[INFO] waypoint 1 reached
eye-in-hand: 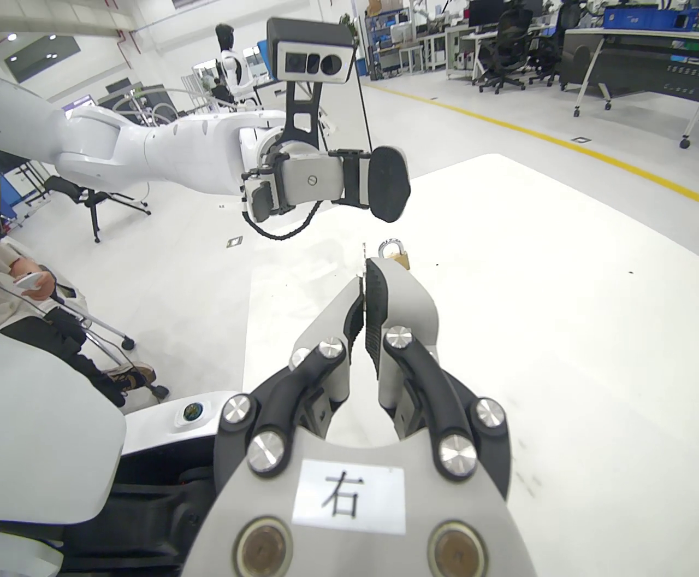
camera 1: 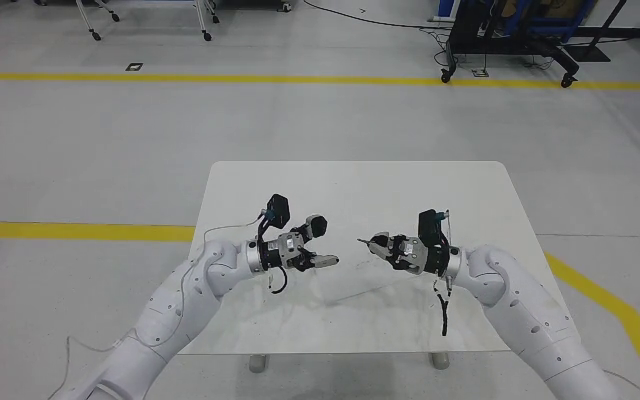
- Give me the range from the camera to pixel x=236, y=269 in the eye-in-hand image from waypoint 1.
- around 207 cm
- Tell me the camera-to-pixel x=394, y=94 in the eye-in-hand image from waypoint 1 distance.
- around 509 cm
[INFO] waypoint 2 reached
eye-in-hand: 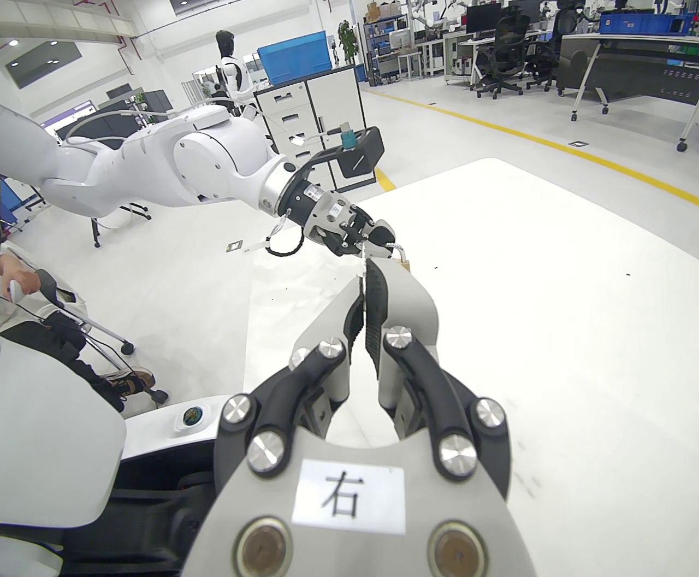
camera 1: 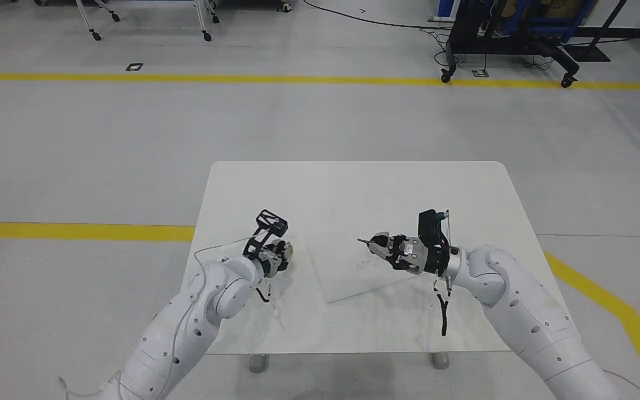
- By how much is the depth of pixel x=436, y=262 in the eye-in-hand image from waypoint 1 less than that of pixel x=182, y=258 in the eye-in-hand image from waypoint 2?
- 215 cm
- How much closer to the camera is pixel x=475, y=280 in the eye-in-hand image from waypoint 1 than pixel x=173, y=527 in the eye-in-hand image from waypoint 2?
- 18 cm
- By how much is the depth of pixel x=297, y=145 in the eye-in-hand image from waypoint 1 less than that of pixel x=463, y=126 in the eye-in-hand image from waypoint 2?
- 293 cm
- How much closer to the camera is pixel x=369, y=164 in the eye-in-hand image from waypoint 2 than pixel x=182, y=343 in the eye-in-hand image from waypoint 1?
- 135 cm
